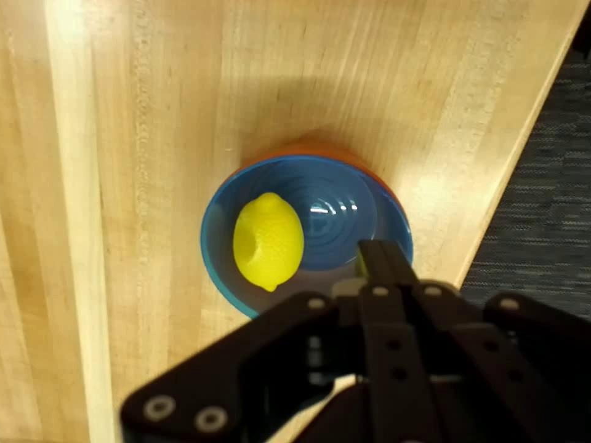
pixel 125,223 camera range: 332 mm.
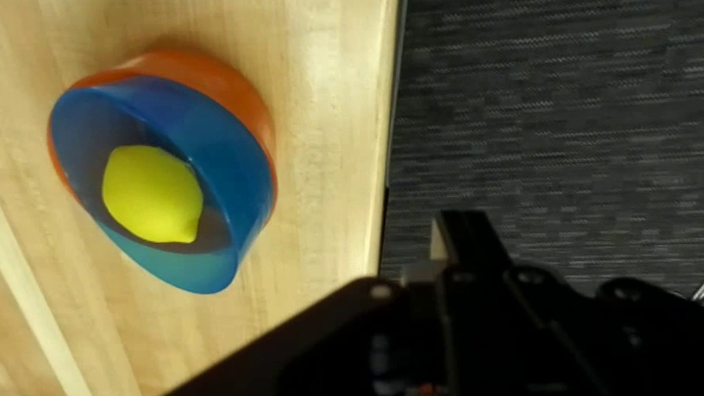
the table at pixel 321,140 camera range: 323 mm.
